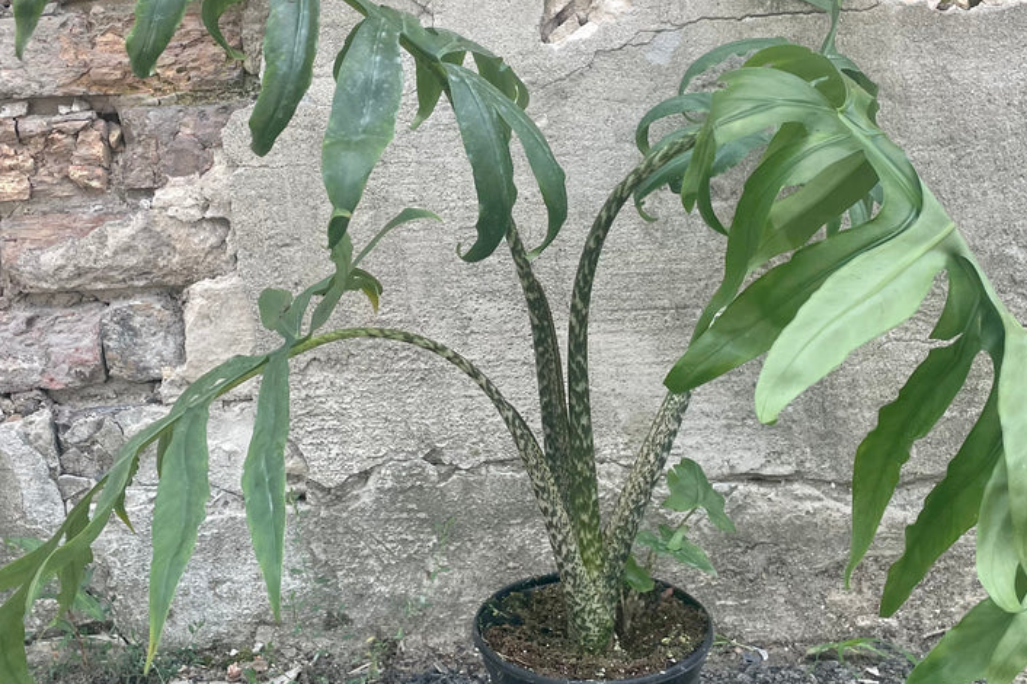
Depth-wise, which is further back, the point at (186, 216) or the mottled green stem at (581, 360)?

The point at (186, 216)

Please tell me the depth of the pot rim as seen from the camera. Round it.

1.4 m

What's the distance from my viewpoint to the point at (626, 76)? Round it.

1.7 m

